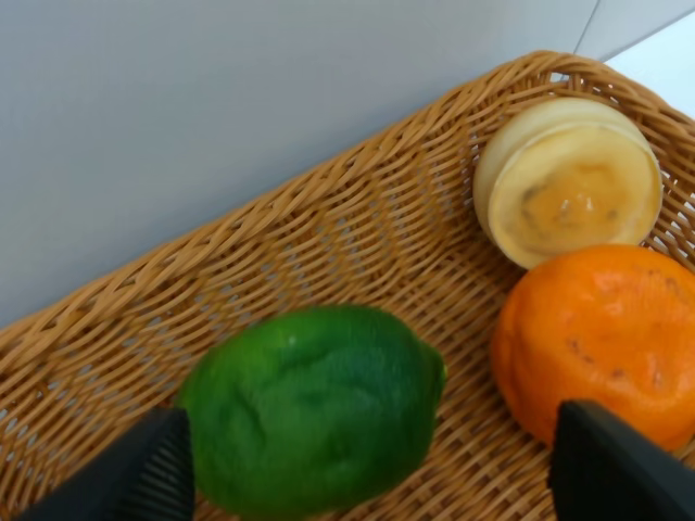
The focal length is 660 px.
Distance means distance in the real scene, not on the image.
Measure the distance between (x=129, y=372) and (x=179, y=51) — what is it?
107 mm

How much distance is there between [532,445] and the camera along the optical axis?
0.790ft

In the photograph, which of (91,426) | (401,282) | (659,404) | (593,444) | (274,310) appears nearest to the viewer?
(593,444)

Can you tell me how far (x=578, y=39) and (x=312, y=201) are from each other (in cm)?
17.6

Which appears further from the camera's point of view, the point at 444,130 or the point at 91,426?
the point at 444,130

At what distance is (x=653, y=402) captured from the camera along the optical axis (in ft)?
0.624

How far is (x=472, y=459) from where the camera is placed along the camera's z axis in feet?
0.777

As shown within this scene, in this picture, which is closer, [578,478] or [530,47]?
[578,478]

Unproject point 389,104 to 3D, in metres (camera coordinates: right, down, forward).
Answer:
(0.015, -0.065, 0.266)

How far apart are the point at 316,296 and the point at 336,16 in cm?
10.5

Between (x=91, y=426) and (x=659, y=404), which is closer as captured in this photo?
(x=659, y=404)

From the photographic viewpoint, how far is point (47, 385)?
20.8 cm

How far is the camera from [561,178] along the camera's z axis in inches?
9.51

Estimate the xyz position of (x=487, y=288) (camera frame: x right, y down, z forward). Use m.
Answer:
(0.057, 0.010, 0.278)

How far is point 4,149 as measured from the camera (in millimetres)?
173

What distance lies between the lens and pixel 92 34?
165 millimetres

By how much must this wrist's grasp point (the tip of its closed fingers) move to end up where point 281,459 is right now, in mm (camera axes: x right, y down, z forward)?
(-21, 19, 43)

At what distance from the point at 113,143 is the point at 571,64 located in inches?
7.27

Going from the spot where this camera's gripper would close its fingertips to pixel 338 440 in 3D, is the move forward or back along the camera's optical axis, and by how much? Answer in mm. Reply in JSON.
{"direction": "forward", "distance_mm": 45}

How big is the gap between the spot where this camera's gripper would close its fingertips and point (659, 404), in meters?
0.108

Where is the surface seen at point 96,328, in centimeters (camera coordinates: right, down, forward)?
(-8.0, 2.0, 20.7)

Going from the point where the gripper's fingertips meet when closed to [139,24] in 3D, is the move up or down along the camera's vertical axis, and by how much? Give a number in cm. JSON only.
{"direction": "up", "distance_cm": 9.2}

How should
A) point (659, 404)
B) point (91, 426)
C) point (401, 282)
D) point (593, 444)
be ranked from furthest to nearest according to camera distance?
point (401, 282) → point (91, 426) → point (659, 404) → point (593, 444)

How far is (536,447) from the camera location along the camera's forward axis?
0.241 metres

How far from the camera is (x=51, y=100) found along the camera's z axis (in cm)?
17.1

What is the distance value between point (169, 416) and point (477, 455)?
15.2 centimetres
